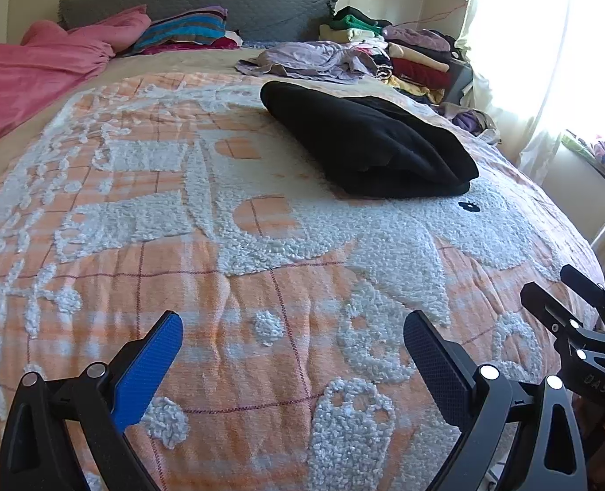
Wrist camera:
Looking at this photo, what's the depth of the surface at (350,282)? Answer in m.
0.164

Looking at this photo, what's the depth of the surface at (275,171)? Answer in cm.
25.0

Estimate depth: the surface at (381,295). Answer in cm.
16.2

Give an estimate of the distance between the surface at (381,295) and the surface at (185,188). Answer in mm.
171

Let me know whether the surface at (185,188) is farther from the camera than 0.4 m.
No

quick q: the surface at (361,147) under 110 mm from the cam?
No

